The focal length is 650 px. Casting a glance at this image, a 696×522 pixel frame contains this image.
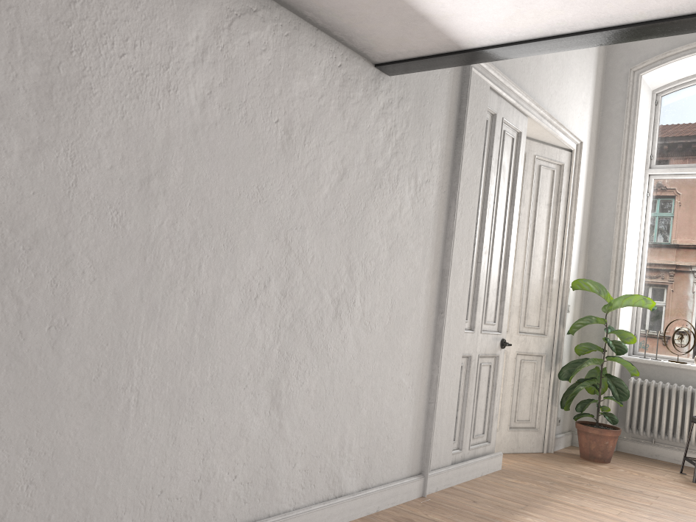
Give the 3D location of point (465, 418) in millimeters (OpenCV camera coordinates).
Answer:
(845, 1131, 4687)

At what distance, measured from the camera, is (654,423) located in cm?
622

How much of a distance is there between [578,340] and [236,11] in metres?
5.12

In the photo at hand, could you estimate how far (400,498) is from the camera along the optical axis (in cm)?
393

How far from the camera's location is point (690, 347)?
649cm

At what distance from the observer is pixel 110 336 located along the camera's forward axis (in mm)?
2319

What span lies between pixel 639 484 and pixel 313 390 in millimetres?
3325

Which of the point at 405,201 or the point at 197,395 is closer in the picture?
the point at 197,395

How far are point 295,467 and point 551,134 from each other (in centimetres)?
389

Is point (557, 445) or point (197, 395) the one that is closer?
point (197, 395)

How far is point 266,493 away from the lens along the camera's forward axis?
302 cm

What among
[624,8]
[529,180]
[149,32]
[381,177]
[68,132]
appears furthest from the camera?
[529,180]

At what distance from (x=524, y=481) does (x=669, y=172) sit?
373cm

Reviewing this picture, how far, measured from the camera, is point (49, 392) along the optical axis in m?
2.14

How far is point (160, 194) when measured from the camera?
2462 millimetres

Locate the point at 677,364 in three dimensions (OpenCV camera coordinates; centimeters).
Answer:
(314, 98, 626)

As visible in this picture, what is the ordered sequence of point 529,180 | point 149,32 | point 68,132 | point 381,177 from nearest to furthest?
point 68,132, point 149,32, point 381,177, point 529,180

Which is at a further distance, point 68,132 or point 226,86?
point 226,86

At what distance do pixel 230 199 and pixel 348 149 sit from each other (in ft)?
2.86

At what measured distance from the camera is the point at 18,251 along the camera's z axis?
80.3 inches

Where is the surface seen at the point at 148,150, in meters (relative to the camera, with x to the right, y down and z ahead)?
(-0.74, -0.41, 2.41)

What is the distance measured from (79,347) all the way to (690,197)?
6.29m

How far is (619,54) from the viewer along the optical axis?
673 centimetres
